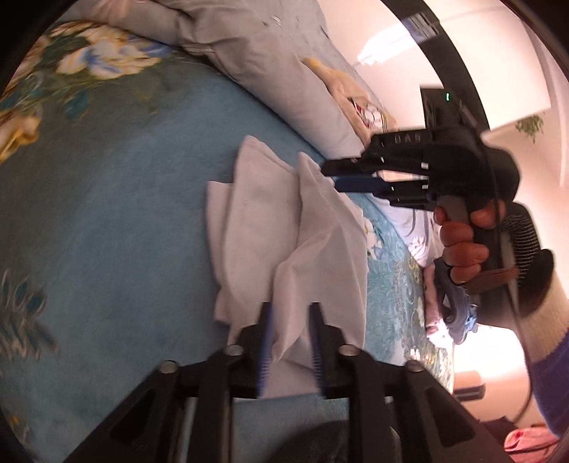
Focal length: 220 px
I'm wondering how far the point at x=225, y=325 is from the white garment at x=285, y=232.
114 millimetres

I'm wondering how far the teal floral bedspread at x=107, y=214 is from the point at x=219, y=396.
154 millimetres

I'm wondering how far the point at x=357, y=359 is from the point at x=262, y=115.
324 millimetres

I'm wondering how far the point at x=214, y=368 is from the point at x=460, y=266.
206 millimetres

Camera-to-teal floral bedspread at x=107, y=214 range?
125 millimetres

